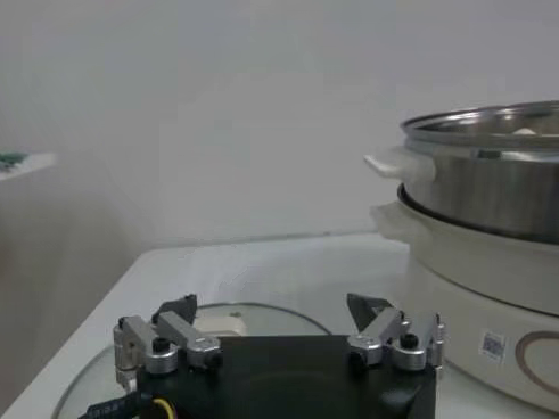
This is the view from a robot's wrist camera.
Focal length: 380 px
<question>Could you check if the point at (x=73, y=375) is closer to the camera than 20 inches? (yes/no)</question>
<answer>yes</answer>
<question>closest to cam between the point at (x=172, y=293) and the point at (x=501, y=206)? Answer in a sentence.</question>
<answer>The point at (x=501, y=206) is closer to the camera.</answer>
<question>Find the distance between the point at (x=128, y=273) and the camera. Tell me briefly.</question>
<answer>Estimated at 24.1 inches.</answer>
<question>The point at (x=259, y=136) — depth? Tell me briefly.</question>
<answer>Approximately 25.8 inches.</answer>
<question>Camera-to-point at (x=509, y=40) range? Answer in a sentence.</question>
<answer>It's roughly 24.1 inches from the lens.</answer>
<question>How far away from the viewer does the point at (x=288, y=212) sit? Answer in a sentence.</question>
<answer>The camera is 27.4 inches from the point at (x=288, y=212).</answer>
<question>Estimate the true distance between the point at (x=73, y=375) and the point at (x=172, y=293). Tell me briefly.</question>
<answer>About 6.9 inches, straight-line.</answer>
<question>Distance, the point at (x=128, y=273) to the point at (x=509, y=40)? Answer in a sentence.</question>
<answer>It's about 28.4 inches.</answer>
